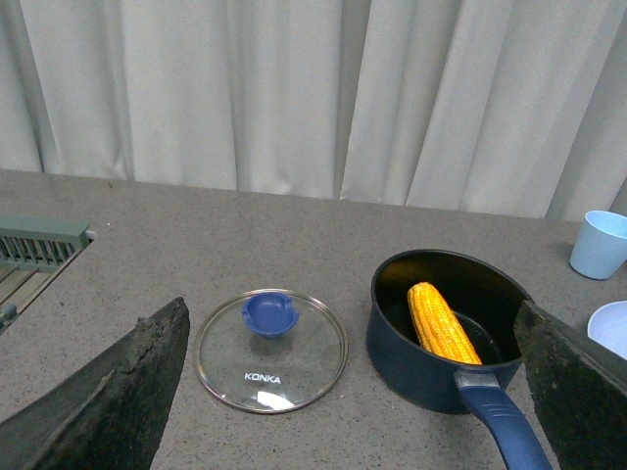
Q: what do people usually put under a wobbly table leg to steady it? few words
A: A folded piece of paper
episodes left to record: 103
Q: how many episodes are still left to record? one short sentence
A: There are 103 episodes left to record.
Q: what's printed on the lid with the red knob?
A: The knob on the lid is blue, not red, and the lid reads KONKA.
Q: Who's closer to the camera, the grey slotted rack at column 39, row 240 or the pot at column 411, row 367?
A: The pot is closer.
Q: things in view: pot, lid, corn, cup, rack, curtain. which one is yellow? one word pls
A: Corn
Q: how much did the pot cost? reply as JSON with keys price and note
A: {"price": null, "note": "can't tell the price from a photo"}
